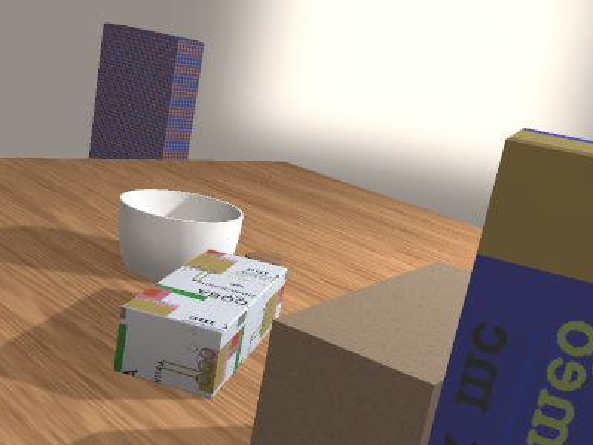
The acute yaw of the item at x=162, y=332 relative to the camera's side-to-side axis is 77 degrees.
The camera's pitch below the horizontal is 13 degrees.
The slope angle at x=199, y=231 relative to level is 89 degrees.
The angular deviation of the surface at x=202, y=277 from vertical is 90 degrees.
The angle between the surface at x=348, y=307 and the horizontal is 0 degrees.
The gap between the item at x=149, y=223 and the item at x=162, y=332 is 1.0 inches.
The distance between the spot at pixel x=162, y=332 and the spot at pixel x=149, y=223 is 7.8 inches.
